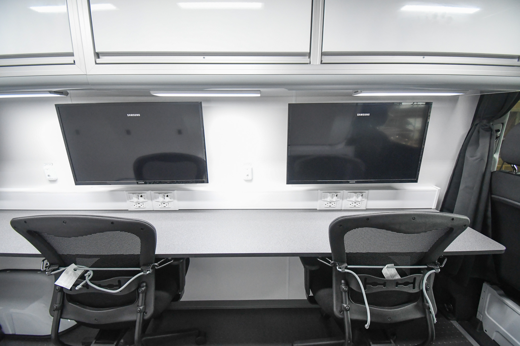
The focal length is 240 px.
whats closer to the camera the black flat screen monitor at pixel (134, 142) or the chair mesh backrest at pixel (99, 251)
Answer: In the depth comparison of the black flat screen monitor at pixel (134, 142) and the chair mesh backrest at pixel (99, 251), the closer one is the chair mesh backrest.
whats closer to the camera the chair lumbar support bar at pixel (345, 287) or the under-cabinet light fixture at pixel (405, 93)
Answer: In the depth comparison of the chair lumbar support bar at pixel (345, 287) and the under-cabinet light fixture at pixel (405, 93), the closer one is the chair lumbar support bar.
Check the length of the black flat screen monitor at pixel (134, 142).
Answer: Tip to tip, the black flat screen monitor at pixel (134, 142) measures about 650 millimeters.
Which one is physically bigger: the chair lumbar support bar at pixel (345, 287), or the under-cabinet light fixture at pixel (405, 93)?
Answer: Measured along its longest side, the larger of the chair lumbar support bar at pixel (345, 287) and the under-cabinet light fixture at pixel (405, 93) is the under-cabinet light fixture.
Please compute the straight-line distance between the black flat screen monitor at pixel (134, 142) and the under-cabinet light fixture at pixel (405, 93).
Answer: The straight-line distance between the black flat screen monitor at pixel (134, 142) and the under-cabinet light fixture at pixel (405, 93) is 1195 millimeters.
